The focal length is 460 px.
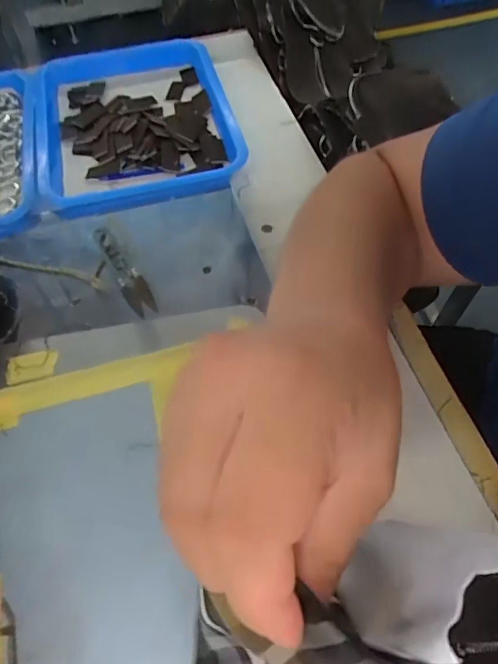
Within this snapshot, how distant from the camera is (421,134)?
351 mm

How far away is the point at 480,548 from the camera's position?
0.427ft

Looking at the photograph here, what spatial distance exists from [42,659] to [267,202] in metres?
0.428

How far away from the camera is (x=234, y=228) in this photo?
0.452 metres

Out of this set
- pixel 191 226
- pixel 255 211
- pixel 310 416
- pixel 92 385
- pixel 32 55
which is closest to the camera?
pixel 310 416

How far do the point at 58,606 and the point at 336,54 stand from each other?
0.737m

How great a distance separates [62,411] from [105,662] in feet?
0.543

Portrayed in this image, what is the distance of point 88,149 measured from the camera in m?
0.542

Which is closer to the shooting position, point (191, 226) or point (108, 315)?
point (108, 315)

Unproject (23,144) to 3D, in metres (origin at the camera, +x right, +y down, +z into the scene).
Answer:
(-0.257, -0.213, 0.522)

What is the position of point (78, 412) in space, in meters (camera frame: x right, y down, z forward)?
(-0.129, 0.061, 0.347)

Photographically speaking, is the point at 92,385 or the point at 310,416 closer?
the point at 310,416

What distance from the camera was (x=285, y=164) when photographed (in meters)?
0.529

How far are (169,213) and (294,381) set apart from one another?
0.359m

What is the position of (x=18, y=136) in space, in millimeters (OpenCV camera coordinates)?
(-266, -226, 531)

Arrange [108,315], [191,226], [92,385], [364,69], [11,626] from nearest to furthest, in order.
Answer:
[11,626] → [92,385] → [108,315] → [191,226] → [364,69]

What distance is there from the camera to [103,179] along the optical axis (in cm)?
50.9

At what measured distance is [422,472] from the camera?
34.7cm

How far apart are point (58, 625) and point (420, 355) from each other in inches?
12.87

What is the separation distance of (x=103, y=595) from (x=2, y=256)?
0.312m

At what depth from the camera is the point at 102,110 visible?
0.566 metres

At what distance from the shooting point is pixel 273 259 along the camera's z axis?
443 millimetres

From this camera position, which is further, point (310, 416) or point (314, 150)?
point (314, 150)
